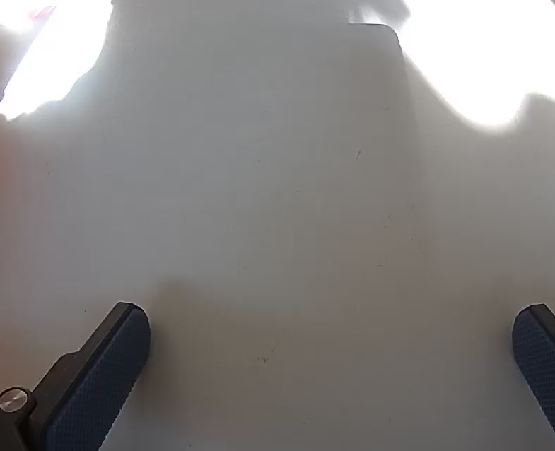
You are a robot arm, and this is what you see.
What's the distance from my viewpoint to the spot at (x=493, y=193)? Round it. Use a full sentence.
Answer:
The camera depth at the spot at (x=493, y=193) is 5 inches.
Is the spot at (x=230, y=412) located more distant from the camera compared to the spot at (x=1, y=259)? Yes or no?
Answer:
No
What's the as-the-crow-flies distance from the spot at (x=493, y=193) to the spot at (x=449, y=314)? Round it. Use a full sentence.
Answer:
Taking depth into account, the spot at (x=493, y=193) and the spot at (x=449, y=314) are 2 inches apart.
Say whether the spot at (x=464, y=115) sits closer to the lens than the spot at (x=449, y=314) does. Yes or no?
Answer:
No
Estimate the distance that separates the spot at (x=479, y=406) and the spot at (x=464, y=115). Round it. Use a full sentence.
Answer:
Measured in 3D, the distance from the spot at (x=479, y=406) to the spot at (x=464, y=115) is 4 inches.
